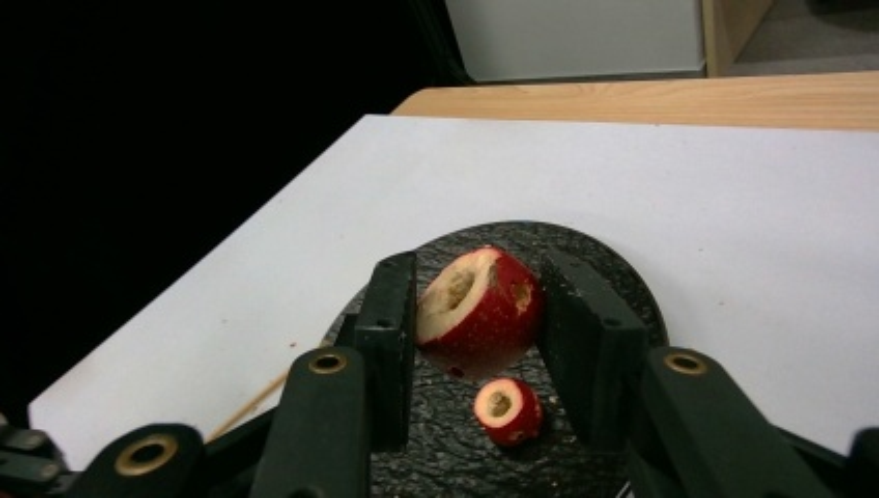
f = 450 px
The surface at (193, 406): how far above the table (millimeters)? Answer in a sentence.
Its height is 0 mm.
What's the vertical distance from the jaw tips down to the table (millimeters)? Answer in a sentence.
The drop is 139 mm.
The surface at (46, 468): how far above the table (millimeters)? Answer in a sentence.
It's 99 mm up.
